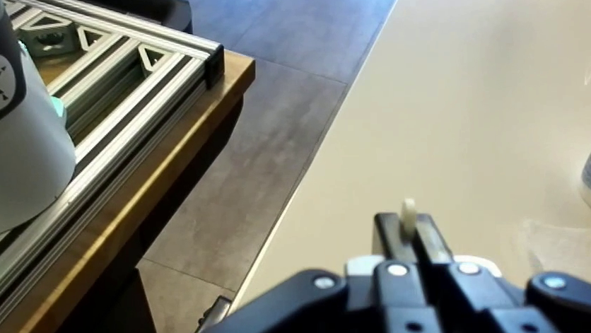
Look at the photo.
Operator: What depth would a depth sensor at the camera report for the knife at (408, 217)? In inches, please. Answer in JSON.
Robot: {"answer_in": 6.4}
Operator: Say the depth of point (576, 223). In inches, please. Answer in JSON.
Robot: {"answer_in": 13.5}
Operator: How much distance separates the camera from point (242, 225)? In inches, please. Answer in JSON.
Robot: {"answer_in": 54.6}
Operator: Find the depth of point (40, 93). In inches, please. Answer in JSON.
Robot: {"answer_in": 15.9}
